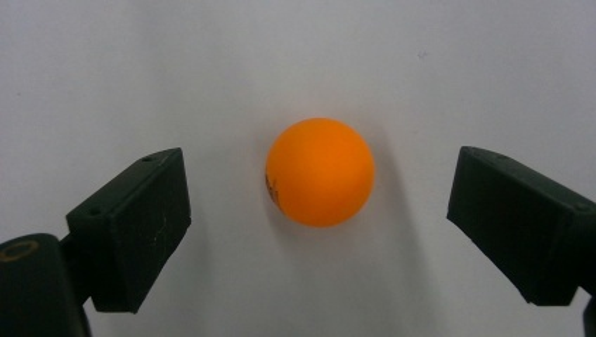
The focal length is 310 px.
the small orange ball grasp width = 37 millimetres
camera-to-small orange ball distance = 98 millimetres
